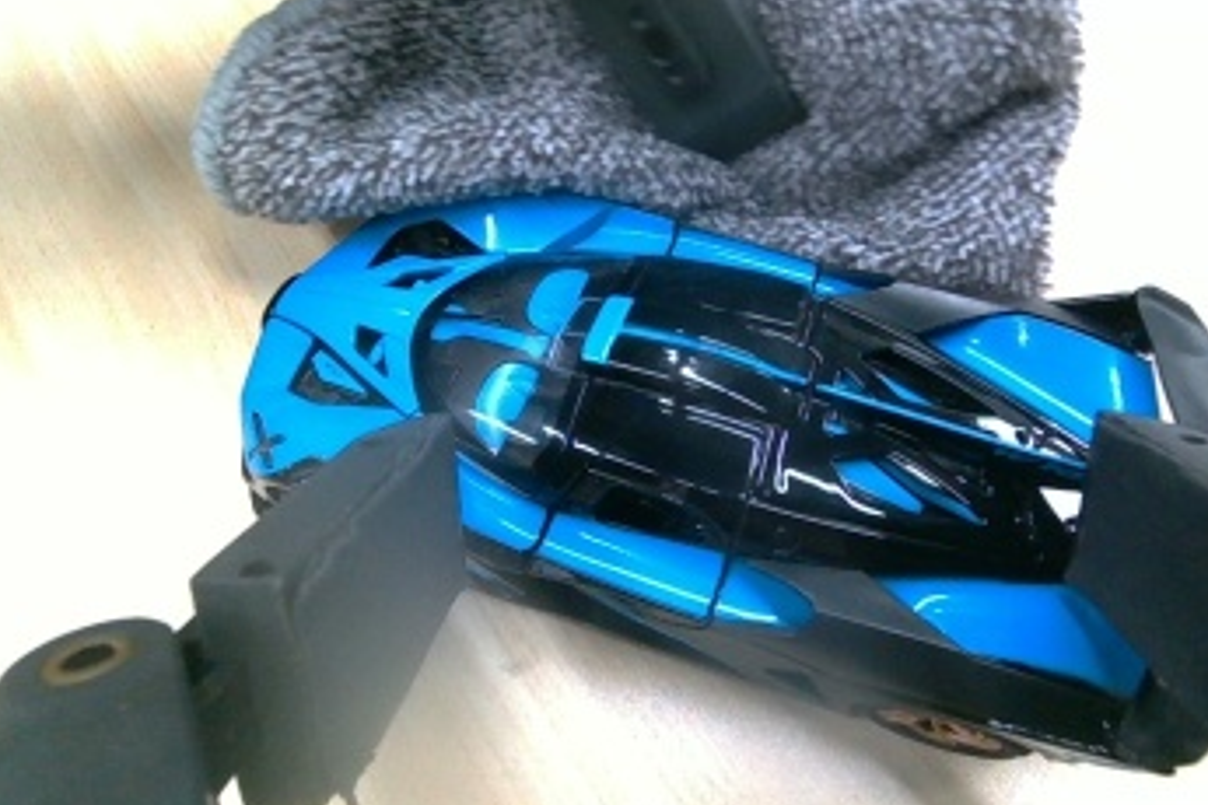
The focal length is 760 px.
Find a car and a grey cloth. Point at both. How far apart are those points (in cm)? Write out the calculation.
Car: at (775, 435), depth ≈ 9.8 cm
Grey cloth: at (404, 96), depth ≈ 13.1 cm
Offset in the image plane ≈ 8.3 cm
Depth offset = 13.1 − 9.8 = 3.3 cm
Total distance = √(offset in the image plane² + depth offset²) = √(8.3² + 3.3²) = 8.9 cm
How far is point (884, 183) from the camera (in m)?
0.131
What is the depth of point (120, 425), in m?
0.134
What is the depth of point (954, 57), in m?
0.119
